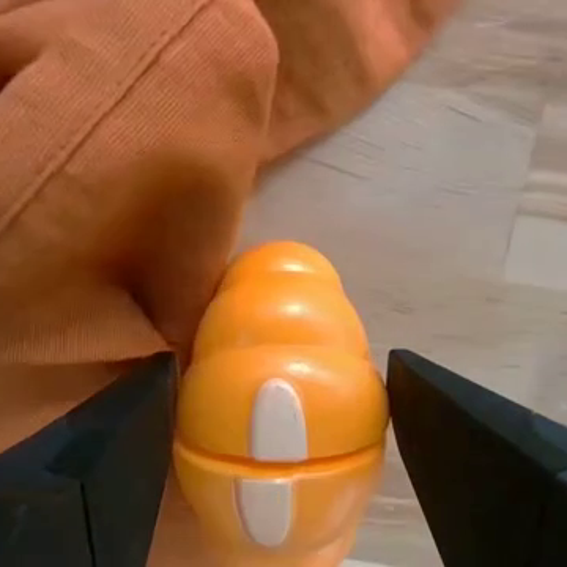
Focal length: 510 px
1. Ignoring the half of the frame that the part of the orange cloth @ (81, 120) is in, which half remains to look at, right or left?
Right.
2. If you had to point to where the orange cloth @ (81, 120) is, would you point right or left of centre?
Left.
